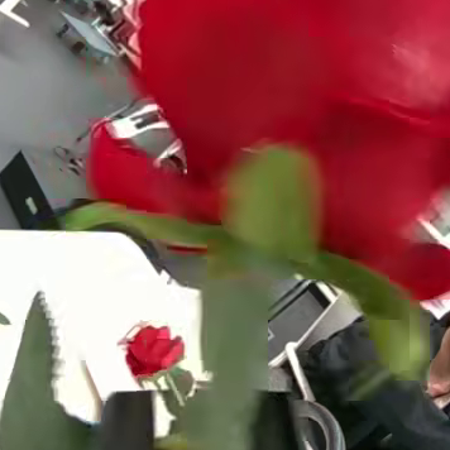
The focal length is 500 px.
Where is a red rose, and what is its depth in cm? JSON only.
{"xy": [149, 350], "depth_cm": 69.4}
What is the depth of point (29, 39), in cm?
431.7
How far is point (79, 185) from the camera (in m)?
2.477
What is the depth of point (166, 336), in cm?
71.0
